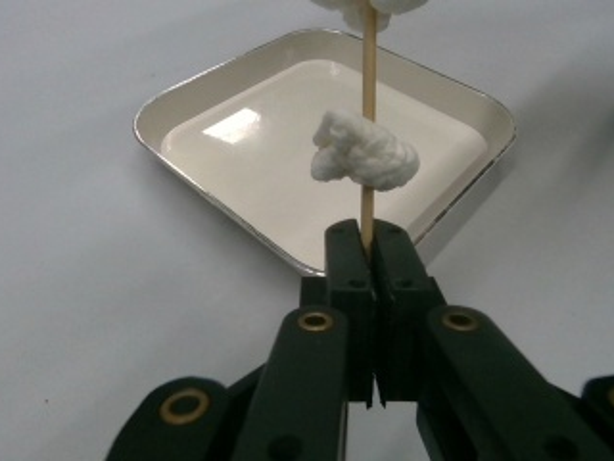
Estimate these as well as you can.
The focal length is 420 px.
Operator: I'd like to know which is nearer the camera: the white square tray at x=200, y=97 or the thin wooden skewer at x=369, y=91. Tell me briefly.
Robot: The thin wooden skewer, it seems.
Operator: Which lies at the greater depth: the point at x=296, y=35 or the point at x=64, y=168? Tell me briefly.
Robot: My answer is the point at x=296, y=35.
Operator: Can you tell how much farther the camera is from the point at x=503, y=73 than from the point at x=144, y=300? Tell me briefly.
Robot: Roughly 4.4 inches farther from the camera.
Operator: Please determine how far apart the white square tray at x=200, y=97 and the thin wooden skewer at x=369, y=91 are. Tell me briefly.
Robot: Best guess: 5.6 inches.
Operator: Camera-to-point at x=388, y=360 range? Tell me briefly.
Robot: Its depth is about 3.1 inches.
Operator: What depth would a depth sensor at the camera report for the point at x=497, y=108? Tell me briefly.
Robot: The point at x=497, y=108 sits about 8.4 inches away.
